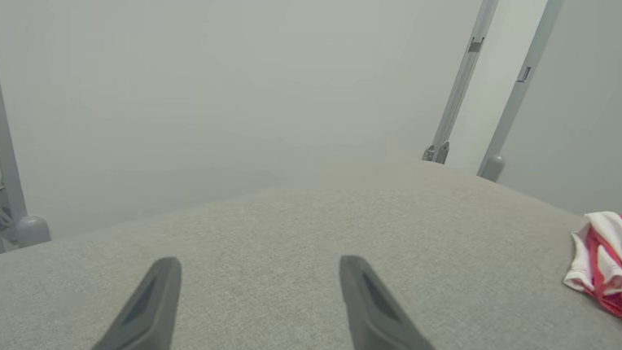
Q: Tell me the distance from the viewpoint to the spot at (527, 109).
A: The depth is 1003 millimeters.
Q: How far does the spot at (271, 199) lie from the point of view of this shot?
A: The depth is 420 millimeters.
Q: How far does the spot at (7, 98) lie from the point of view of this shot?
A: Looks like 455 millimeters.
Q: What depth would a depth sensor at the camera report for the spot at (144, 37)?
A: 542 millimeters.
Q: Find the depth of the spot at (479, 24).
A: Somewhere near 1042 millimeters.
